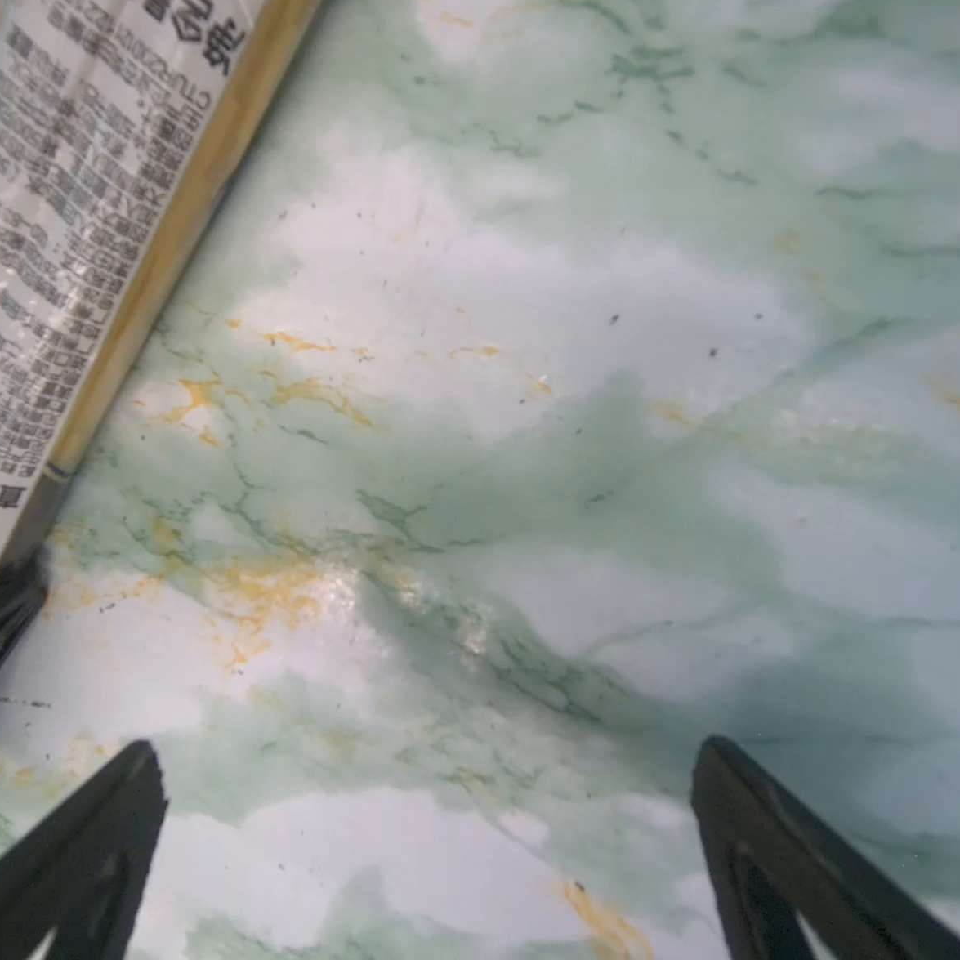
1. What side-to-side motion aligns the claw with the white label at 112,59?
5 centimetres left.
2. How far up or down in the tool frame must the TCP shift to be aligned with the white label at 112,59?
10 centimetres up.
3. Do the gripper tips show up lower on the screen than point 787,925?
No.
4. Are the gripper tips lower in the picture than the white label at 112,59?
Yes.
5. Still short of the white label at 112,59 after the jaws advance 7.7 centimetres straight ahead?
No.
